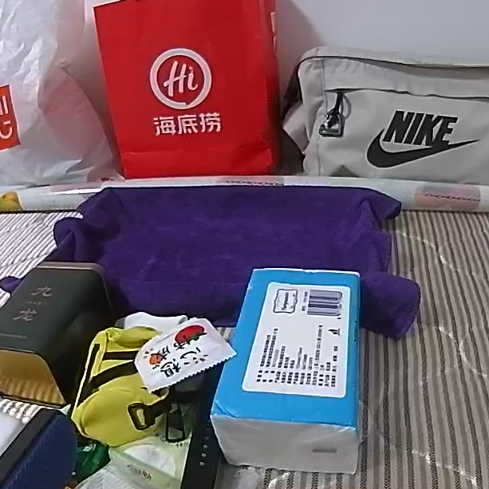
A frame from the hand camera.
the blue tissue pack at [285, 405] width estimate: 3.5 inches
distance the white plastic bag at [28, 128] to the red paper bag at [187, 60]: 9.4 inches
the blue tissue pack at [285, 405] depth (from camera): 11.3 inches
